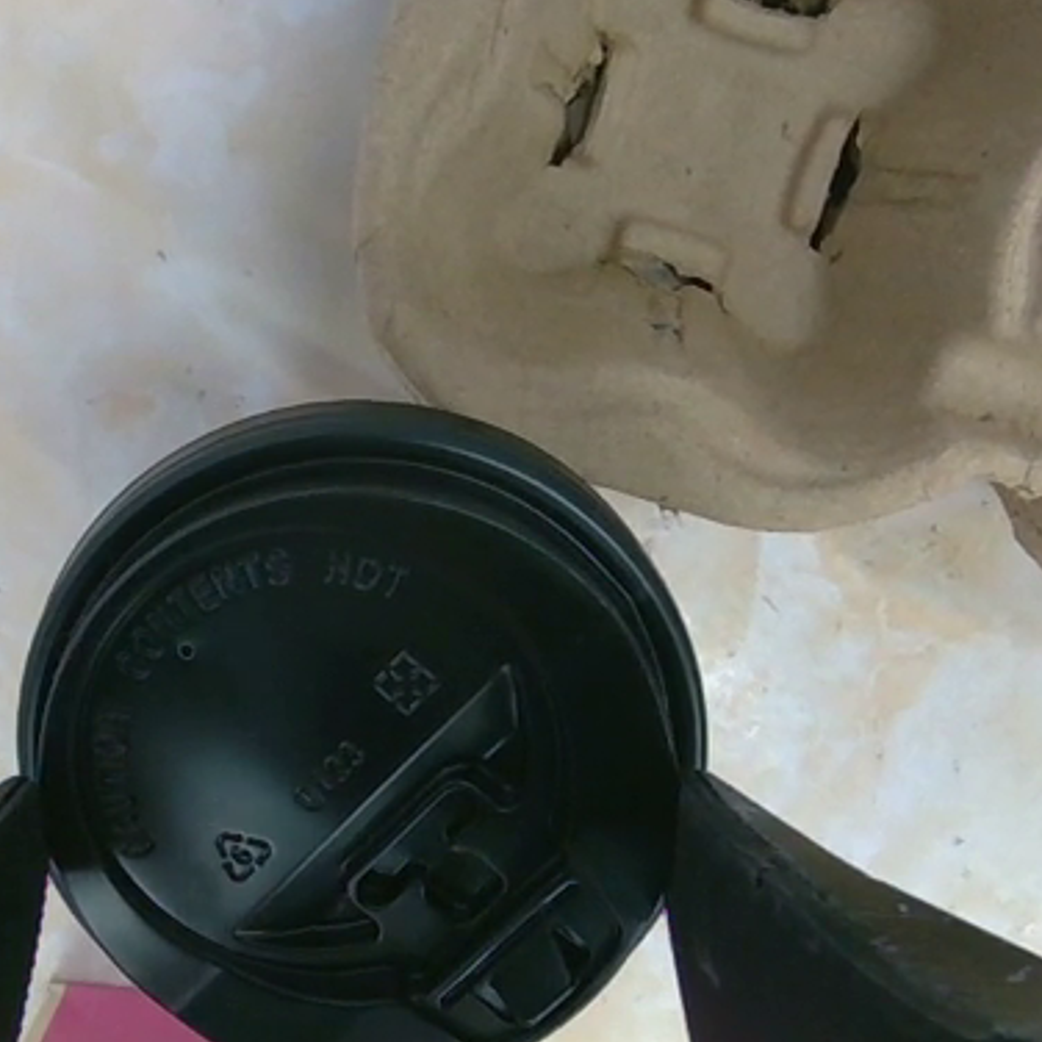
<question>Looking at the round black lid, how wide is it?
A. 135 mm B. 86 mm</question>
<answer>B</answer>
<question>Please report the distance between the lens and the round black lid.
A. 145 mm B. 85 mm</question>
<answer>A</answer>
